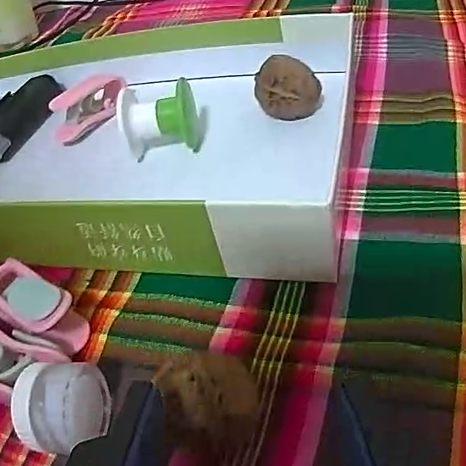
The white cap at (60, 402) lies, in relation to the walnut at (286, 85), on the left side of it in the image.
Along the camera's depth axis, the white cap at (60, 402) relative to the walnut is closer.
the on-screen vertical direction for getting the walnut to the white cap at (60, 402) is down
